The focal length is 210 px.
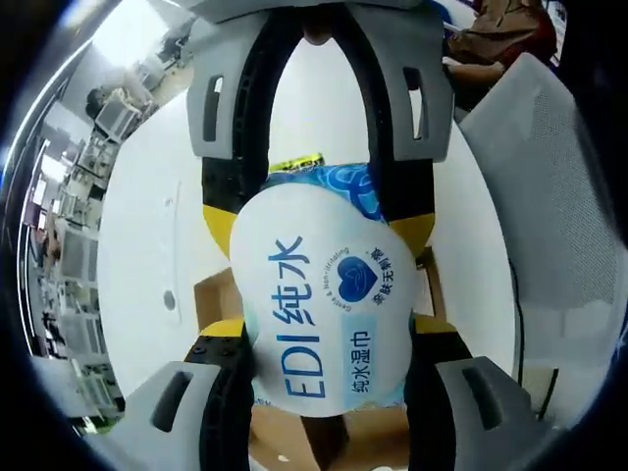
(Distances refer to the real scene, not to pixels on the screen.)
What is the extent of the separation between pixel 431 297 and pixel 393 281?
0.145 metres

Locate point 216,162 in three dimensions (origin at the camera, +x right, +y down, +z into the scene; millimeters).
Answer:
(-42, -26, 72)

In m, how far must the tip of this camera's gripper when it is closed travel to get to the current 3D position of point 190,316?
0.311

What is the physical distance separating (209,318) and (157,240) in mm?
245

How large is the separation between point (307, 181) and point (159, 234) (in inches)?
17.55

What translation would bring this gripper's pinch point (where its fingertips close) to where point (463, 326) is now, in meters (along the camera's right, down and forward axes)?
(0.196, 0.085, 0.088)

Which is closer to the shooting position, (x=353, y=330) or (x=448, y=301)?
(x=353, y=330)

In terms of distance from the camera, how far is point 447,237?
0.246 metres

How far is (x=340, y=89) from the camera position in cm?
34.0

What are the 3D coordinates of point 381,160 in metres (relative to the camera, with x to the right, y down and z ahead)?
(0.020, -0.023, 0.067)

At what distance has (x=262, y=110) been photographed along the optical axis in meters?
0.071

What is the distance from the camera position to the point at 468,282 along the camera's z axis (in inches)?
8.89

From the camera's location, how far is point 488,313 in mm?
207

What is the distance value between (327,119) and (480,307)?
0.385 metres

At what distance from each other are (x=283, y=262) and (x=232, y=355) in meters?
0.042

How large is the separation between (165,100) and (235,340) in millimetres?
3591

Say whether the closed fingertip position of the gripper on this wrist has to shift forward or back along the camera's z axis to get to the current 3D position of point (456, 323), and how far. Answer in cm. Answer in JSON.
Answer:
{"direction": "forward", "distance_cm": 9.2}

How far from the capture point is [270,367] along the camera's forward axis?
7.1cm

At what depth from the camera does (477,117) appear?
231mm

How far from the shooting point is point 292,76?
0.379m

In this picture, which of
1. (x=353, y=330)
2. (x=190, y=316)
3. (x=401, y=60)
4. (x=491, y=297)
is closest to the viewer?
(x=401, y=60)

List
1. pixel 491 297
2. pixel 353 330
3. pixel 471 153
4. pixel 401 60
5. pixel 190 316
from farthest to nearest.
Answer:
pixel 190 316, pixel 471 153, pixel 491 297, pixel 353 330, pixel 401 60

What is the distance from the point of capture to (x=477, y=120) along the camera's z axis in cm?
23.4

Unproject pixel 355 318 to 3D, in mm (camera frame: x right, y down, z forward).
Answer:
(12, 33, 69)

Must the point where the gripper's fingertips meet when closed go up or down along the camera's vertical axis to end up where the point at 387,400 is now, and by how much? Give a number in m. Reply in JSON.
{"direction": "down", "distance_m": 0.026}

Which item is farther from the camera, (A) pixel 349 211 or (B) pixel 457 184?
(B) pixel 457 184
